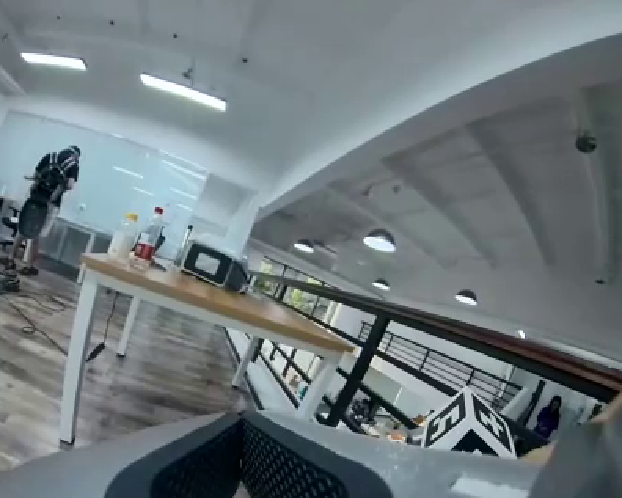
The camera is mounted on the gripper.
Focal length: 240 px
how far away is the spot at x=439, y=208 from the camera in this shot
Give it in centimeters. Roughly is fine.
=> 486 cm
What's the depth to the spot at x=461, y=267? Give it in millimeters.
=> 6543 mm
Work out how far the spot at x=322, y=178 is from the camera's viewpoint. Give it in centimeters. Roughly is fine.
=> 267 cm
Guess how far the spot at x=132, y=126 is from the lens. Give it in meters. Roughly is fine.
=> 3.33 m
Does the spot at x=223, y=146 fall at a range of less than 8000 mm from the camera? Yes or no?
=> yes
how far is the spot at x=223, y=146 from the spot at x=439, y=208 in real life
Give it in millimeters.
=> 4298 mm
